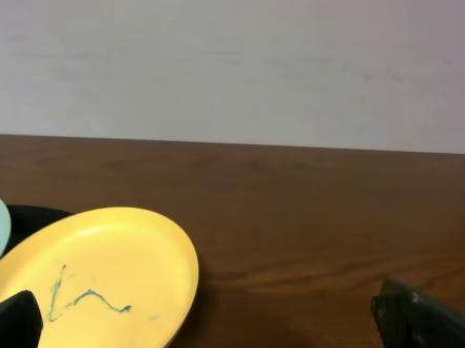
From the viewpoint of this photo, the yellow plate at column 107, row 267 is 29.7 cm away.
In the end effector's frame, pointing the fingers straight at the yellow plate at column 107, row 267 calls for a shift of 8.1 cm left and 11.5 cm down.
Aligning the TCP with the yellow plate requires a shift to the left.
